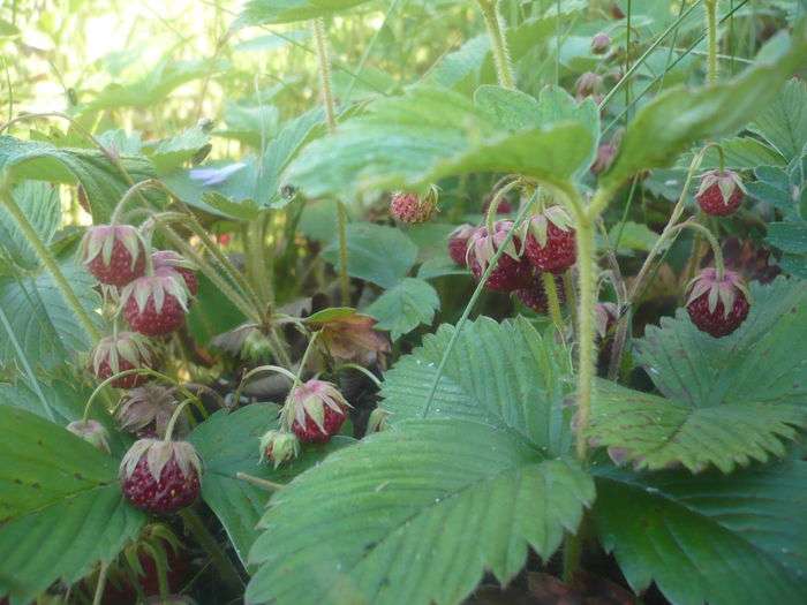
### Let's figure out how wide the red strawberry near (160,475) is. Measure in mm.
Approx. 14 mm.

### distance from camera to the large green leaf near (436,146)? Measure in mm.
Approx. 180 mm.

